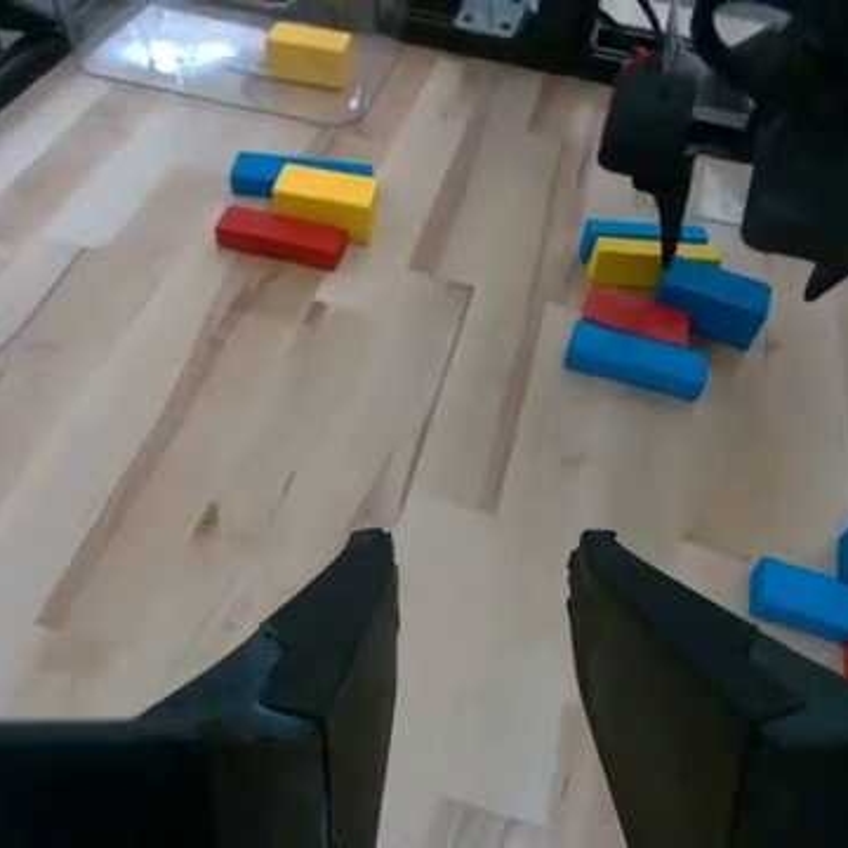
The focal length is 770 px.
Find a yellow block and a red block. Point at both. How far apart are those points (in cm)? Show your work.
Yellow block: pixel (319, 196), depth ≈ 45.8 cm
Red block: pixel (260, 234), depth ≈ 45.5 cm
Difference across the image ≈ 4.2 cm
Depth difference = 45.8 - 45.5 = 0.3 cm
Total distance = sqrt(difference across the image^2 + depth difference^2) = sqrt(4.2^2 + 0.3^2) = 4.2 cm
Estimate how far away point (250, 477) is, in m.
0.37
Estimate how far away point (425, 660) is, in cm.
32.0
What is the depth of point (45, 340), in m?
0.41
